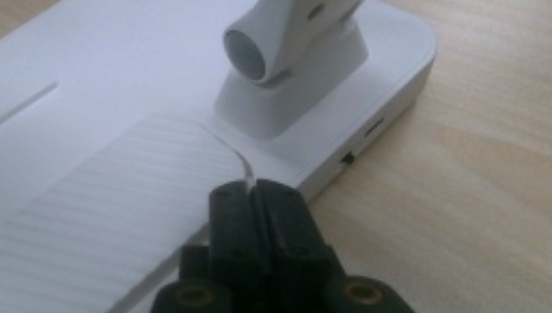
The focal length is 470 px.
[request] In this picture, how far from the camera is the spot at pixel (139,3)?
[reply] 6.7 in
[request] How much distance separates the camera from the spot at pixel (242,22)?
[reply] 3.7 in
[request] which is deeper the spot at pixel (337,193) or the spot at pixel (113,26)
[reply] the spot at pixel (113,26)
[request] Tell me the distance between the camera and the spot at pixel (156,251).
[reply] 3.5 in
[request] What's the z-distance of the spot at pixel (399,270) from the camera?
[reply] 4.9 in
[request] Could you check if the spot at pixel (251,74) is closer to the camera than 6 in?
[reply] yes
[request] What is the direct line distance between the spot at pixel (139,3) and the spot at pixel (399,270)?
[reply] 5.0 in
